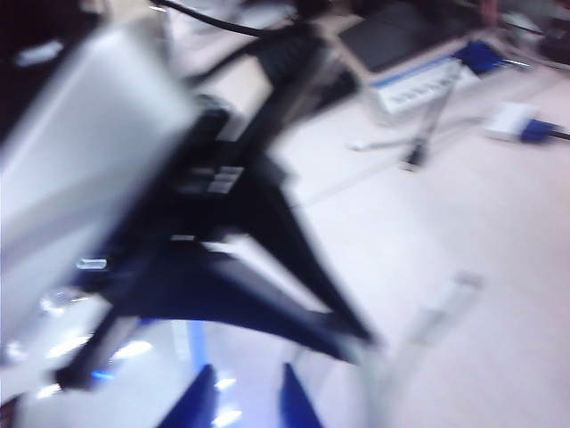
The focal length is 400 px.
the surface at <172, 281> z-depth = 142 mm
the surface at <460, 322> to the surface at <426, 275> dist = 61 mm
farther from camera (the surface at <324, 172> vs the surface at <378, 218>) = The surface at <324, 172>
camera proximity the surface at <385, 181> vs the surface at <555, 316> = The surface at <555, 316>
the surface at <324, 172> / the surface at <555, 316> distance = 342 mm
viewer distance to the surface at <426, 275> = 434 mm
